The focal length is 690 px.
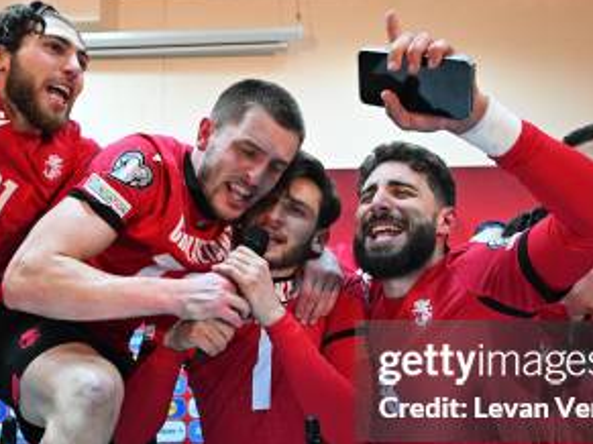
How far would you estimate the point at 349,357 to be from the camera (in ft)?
5.62

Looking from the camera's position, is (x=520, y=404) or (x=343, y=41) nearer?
(x=520, y=404)

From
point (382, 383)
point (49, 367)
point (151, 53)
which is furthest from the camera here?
point (151, 53)

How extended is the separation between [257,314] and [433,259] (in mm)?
609

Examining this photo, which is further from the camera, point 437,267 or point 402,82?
point 437,267

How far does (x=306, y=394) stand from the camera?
1.52 m

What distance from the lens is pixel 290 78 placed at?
3967 mm

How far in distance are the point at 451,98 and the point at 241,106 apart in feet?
1.80

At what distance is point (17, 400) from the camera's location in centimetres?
143

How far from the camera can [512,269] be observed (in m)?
1.74

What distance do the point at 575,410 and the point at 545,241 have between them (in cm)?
49

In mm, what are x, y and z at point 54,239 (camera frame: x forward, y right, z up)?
(1357, -491, -35)

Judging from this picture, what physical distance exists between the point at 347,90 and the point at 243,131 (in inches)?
93.8

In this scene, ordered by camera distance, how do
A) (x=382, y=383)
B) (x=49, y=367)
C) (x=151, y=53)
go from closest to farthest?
(x=49, y=367)
(x=382, y=383)
(x=151, y=53)

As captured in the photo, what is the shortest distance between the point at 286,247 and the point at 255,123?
14.0 inches

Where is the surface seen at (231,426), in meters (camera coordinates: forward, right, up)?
(1.70, -0.16, -0.51)

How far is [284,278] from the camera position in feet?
6.14

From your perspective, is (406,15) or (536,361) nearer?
(536,361)

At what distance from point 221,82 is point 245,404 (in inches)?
102

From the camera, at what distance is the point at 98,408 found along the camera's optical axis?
1.21 m

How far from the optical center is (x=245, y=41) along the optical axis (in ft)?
12.8

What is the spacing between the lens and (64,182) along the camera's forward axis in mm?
1757

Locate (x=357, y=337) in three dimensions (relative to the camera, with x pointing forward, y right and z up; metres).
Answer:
(1.75, 0.15, -0.29)
